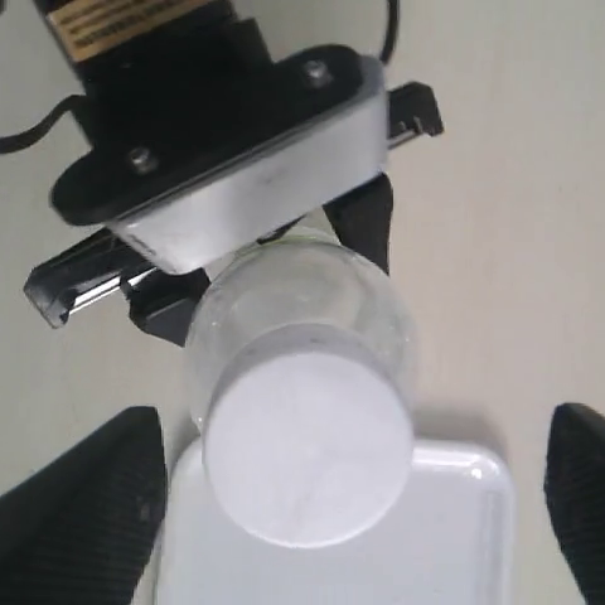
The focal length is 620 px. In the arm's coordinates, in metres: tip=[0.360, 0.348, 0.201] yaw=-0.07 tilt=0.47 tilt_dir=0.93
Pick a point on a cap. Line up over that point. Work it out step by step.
Cap: at (305, 435)
Where the gripper would land: (359, 450)
Error right in the picture ~ -0.012 m
Error up in the picture ~ 0.005 m
Picture right, in the arm's axes = (cos(yaw), sin(yaw)) = (cos(-0.07), sin(-0.07)) = (0.998, -0.070)
Picture up, in the arm's axes = (-sin(yaw), cos(yaw)) = (0.070, 0.998)
Move = error right * picture right + error up * picture up = -0.012 * (0.998, -0.070) + 0.005 * (0.070, 0.998) = (-0.012, 0.006) m
Goal = tip + move = (0.360, 0.348) + (-0.012, 0.006) = (0.348, 0.354) m
Length of the move = sqrt((-0.012)**2 + 0.006**2) = 0.013 m
Lined up before the move (within 0.02 m)? 0.013 < 0.02, so yes
